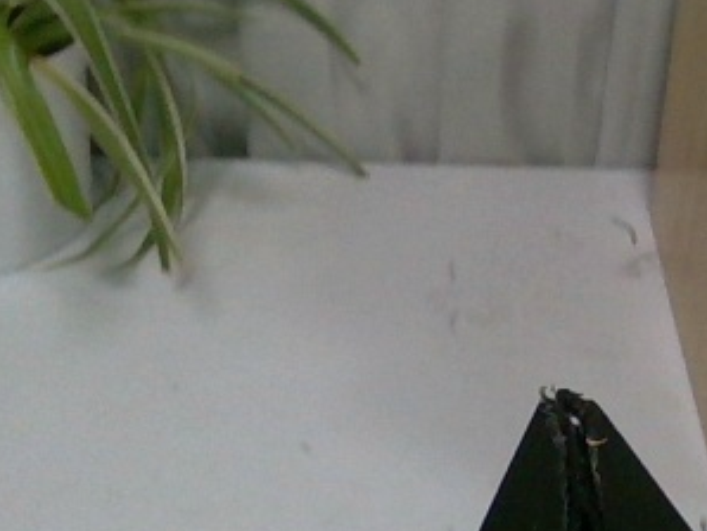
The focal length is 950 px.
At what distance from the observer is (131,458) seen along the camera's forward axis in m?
0.474

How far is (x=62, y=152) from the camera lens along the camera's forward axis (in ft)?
1.615

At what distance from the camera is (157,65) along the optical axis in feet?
1.896

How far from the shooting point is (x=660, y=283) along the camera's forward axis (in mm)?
574

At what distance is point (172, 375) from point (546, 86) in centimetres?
32.8

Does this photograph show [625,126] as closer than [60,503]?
No

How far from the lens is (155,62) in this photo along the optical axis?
1.884ft

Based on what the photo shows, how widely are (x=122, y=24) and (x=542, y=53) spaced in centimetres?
28.0

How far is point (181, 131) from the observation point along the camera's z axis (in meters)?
0.605

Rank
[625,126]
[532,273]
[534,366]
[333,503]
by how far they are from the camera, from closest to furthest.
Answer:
[333,503] < [534,366] < [532,273] < [625,126]

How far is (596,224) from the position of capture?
632 millimetres

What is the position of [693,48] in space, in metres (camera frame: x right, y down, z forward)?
(0.187, -0.119, 0.498)

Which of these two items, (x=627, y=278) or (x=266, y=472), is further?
(x=627, y=278)

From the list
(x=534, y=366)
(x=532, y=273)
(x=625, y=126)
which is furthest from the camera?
(x=625, y=126)

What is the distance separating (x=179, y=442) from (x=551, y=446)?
16.24 inches

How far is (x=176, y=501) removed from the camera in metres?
0.449

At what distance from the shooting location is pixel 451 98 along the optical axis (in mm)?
677

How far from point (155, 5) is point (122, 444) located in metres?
0.281

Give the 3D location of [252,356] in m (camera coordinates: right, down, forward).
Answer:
(-0.054, 0.049, 0.533)

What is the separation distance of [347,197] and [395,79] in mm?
92

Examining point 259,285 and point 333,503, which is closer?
point 333,503

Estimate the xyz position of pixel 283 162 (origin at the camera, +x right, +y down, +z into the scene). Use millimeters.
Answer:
(-51, -78, 721)

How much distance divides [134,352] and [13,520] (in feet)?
0.388
